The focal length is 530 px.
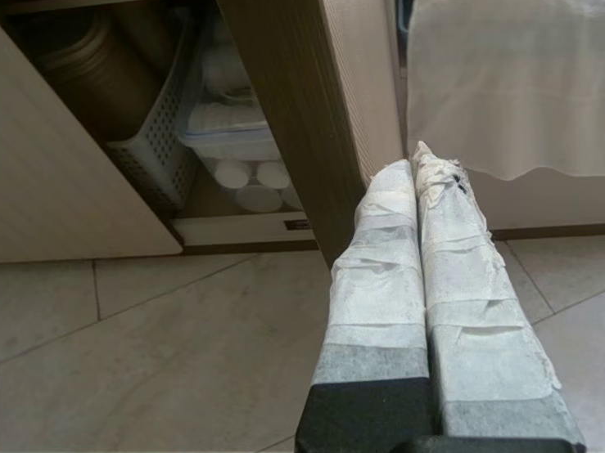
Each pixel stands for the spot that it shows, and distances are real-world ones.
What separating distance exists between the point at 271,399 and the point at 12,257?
593mm

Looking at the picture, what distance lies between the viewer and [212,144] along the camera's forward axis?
0.797m

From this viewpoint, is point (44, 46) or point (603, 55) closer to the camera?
point (603, 55)

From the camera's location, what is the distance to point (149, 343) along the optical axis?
983 mm

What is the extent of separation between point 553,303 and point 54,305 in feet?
3.040

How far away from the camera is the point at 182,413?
89.6 cm

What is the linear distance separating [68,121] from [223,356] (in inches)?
17.82

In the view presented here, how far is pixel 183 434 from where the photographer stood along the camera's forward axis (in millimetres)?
874

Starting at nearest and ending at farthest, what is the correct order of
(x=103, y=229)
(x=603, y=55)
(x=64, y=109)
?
1. (x=603, y=55)
2. (x=64, y=109)
3. (x=103, y=229)

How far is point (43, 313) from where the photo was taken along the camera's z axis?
3.531 feet

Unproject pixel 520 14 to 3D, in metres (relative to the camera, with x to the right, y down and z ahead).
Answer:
(0.237, -0.232, 0.533)

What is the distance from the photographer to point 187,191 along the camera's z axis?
102.5 cm

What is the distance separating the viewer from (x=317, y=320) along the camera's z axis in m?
0.925

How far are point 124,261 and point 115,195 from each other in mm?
266

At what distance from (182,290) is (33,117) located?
16.64 inches

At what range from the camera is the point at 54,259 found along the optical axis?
107.8cm

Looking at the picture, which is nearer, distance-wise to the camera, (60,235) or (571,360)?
(571,360)

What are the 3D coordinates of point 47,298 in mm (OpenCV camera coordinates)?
(-494, 140, 1094)

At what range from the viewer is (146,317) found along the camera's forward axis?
101.5 centimetres

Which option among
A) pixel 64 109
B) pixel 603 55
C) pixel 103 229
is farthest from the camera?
pixel 103 229

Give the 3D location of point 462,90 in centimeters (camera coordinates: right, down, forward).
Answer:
(19.8, -16.9, 62.0)

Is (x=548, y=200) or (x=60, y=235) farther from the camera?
(x=60, y=235)

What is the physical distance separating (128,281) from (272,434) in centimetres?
43.0
